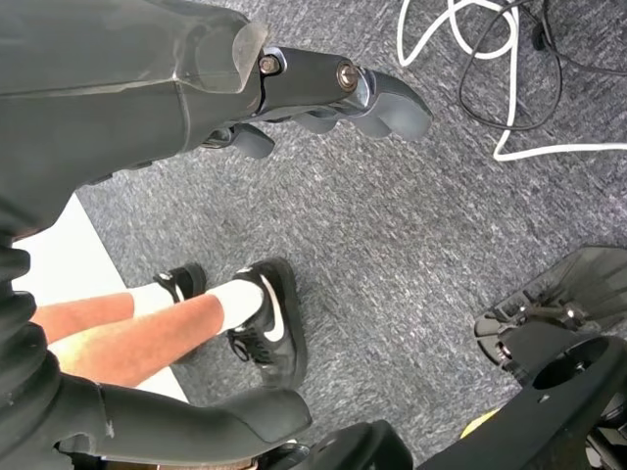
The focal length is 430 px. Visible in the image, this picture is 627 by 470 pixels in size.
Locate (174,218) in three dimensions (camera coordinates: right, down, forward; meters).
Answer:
(-0.347, -0.041, 1.067)

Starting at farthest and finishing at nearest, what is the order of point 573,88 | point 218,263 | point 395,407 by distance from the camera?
point 218,263, point 395,407, point 573,88

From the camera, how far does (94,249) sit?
1.294 metres

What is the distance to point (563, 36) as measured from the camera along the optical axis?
0.517 metres

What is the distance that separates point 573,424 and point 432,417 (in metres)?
0.613

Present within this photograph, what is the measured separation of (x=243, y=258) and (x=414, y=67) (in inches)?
20.91

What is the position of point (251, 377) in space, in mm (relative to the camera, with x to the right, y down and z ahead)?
(-146, 336, 997)

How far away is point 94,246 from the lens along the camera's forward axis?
1.298 meters

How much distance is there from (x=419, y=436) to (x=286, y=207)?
48.8cm

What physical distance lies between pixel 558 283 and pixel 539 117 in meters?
0.218

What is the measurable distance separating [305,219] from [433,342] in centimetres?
32.1

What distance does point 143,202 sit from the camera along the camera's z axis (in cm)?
113.5

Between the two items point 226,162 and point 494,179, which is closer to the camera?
point 494,179

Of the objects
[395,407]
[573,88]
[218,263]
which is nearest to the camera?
[573,88]

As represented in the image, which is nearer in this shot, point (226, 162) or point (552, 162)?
point (552, 162)

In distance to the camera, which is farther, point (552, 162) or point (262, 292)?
point (262, 292)

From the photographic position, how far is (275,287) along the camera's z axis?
829 mm

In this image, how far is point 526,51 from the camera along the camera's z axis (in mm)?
544

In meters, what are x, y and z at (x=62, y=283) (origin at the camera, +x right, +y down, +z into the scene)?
(-0.708, 0.137, 1.192)

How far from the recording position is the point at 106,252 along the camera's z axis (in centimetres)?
131.1

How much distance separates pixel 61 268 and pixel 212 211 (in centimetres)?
55.9

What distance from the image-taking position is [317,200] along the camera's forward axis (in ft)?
2.600

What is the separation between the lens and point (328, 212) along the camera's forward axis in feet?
2.561
